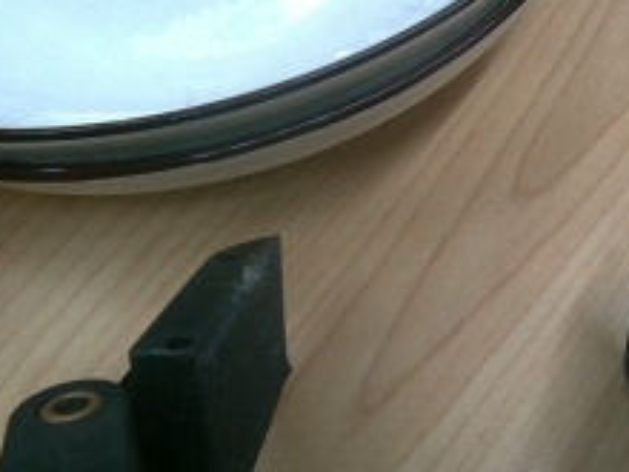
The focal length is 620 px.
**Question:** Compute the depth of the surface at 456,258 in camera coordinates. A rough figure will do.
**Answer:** Estimated at 4 in.

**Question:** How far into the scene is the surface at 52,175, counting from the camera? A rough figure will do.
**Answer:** Somewhere near 4 in.

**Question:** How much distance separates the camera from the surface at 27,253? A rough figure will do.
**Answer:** I'd estimate 5 in.

